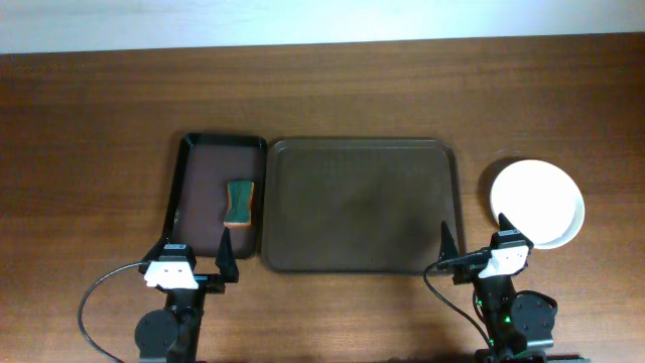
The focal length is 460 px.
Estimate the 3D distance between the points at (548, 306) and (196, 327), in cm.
49.4
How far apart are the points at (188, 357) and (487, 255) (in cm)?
47.0
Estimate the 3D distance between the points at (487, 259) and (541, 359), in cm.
15.5
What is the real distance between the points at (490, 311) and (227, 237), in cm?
42.3
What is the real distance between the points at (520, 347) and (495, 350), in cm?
11.8
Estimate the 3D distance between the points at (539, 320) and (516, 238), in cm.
15.9
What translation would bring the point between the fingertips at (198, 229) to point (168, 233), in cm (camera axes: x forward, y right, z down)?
-0.1, -4.9, 0.7
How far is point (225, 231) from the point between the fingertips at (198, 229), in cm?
5.2
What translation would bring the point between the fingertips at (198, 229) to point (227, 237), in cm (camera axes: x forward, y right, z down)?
-1.5, 5.2, 1.2
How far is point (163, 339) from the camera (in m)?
0.59
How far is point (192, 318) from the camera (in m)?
0.68
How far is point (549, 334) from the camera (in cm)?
58.7
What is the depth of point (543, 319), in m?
0.60
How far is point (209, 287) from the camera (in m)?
0.72
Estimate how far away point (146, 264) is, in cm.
71.2
